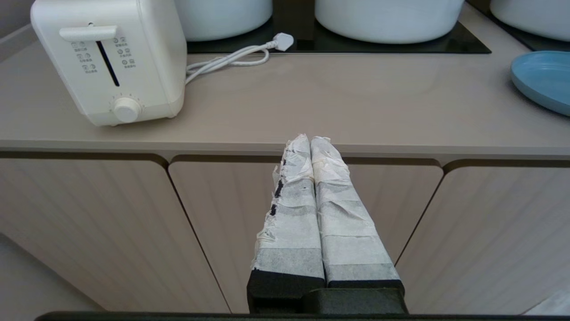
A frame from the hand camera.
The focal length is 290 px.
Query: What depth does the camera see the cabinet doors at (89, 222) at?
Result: Approximately 0.557 meters
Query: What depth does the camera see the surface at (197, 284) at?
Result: Approximately 0.744 meters
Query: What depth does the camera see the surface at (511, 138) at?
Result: Approximately 0.400 meters
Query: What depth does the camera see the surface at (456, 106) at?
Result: Approximately 0.454 meters
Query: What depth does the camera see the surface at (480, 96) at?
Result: Approximately 0.469 meters
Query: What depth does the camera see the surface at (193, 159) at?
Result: Approximately 0.425 meters
